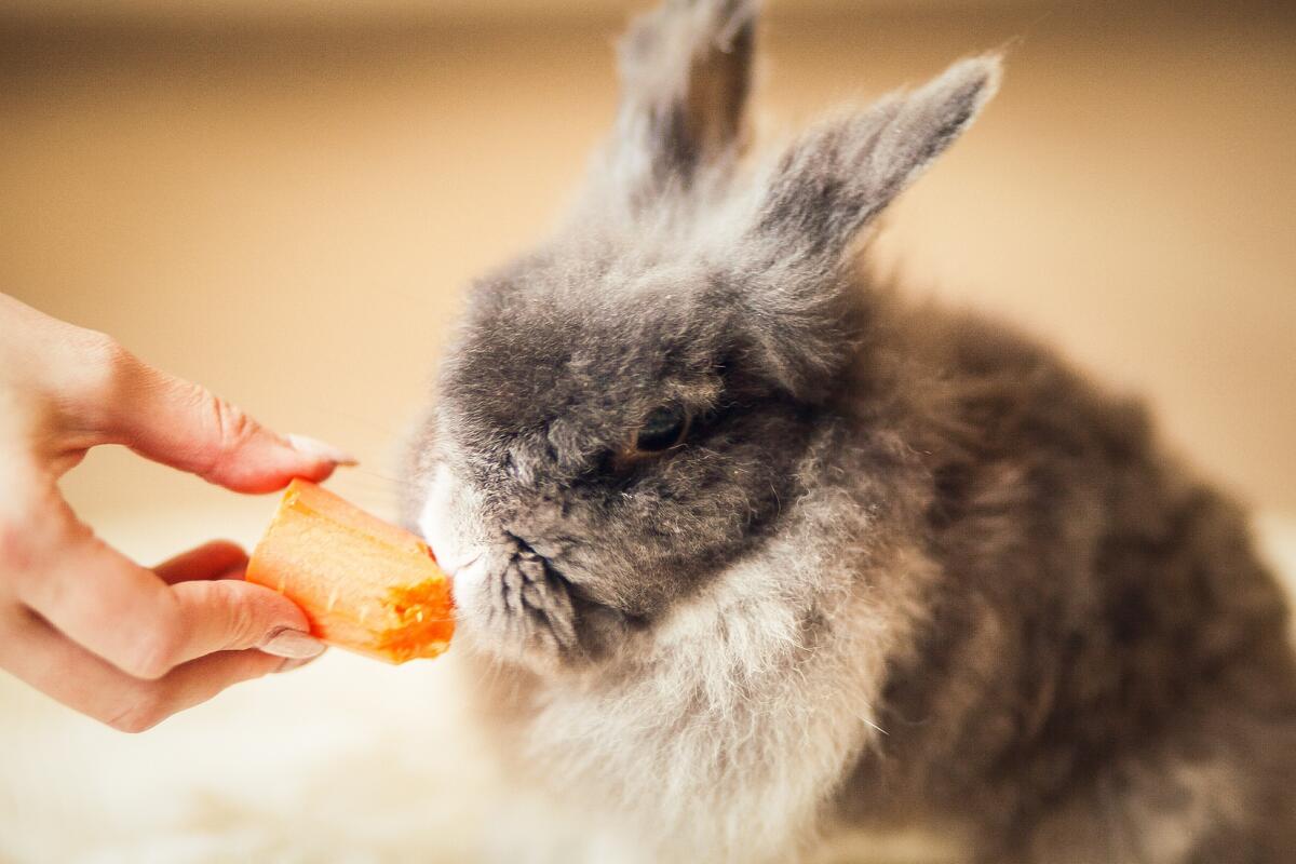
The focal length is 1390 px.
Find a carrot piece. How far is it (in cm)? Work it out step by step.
Pixel: (355, 578)
Edge pixels: (272, 521), (448, 643)
Span in pixels = √((448 − 272)² + (643 − 521)²) = 214 px
True span ≈ 4.6 cm
Depth = focal length × true span ÷ span in pixels = 1390 × 4.6 ÷ 214 = 29.9 cm
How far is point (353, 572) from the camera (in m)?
0.30
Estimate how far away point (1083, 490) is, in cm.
34.2
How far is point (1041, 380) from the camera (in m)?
0.35
